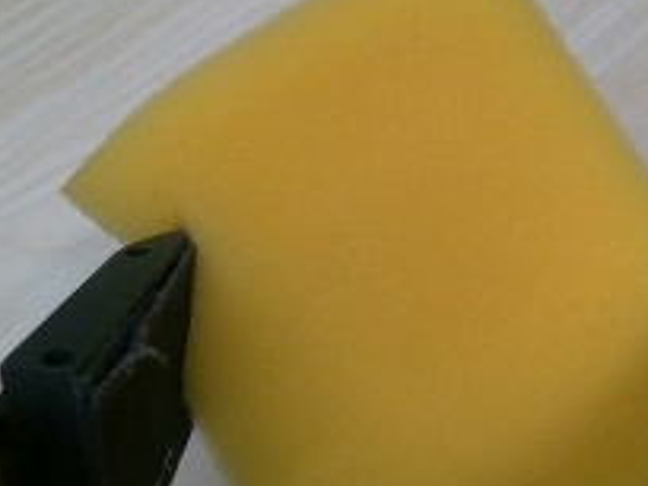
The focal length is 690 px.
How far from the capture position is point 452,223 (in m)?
0.095

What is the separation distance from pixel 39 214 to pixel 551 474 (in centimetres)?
15.7

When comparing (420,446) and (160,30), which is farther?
(160,30)

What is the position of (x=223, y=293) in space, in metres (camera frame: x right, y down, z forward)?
(-0.014, 0.007, 0.099)

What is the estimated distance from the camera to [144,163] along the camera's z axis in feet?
0.365

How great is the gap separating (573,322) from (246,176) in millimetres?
51

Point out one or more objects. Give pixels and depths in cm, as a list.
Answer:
- sponge (433,319): 9.2 cm

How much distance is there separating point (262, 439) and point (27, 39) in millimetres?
159

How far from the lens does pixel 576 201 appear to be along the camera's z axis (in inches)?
3.69

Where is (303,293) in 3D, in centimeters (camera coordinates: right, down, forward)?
(-0.3, 0.7, 9.6)

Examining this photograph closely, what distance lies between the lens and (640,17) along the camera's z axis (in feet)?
0.612

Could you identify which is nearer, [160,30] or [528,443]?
[528,443]

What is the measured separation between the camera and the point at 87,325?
0.076m

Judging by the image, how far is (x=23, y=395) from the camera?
69 millimetres

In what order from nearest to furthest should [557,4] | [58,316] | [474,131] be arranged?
[58,316]
[474,131]
[557,4]

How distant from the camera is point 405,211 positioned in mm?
97

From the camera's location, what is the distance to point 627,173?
0.097m

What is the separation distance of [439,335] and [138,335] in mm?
38
